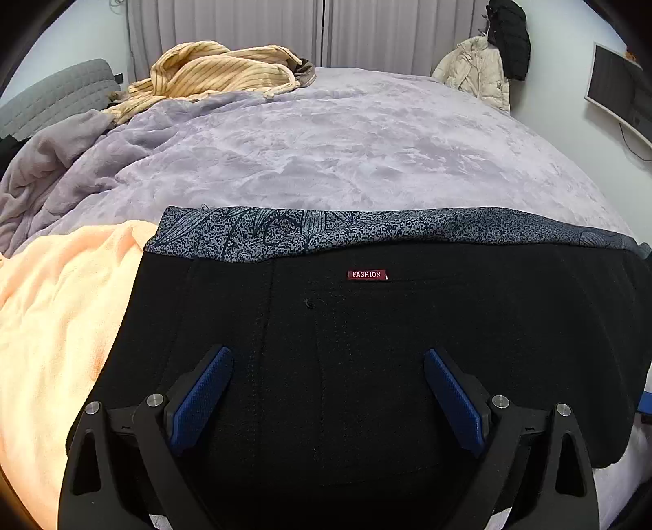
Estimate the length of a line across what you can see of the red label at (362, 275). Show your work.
True span ≈ 2.2 cm
Opposite edges: (346, 275), (387, 275)
Apparent span = 387 − 346 = 41 px
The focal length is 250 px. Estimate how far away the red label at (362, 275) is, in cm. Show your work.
Depth = focal length × true span / apparent span = 250 × 2.2 / 41 = 13.4 cm
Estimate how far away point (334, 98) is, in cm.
45.9
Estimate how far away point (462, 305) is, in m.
0.12
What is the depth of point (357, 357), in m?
0.10
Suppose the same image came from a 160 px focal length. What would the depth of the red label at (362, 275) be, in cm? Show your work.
Depth = focal length × true span / apparent span = 160 × 2.2 / 41 = 8.6 cm
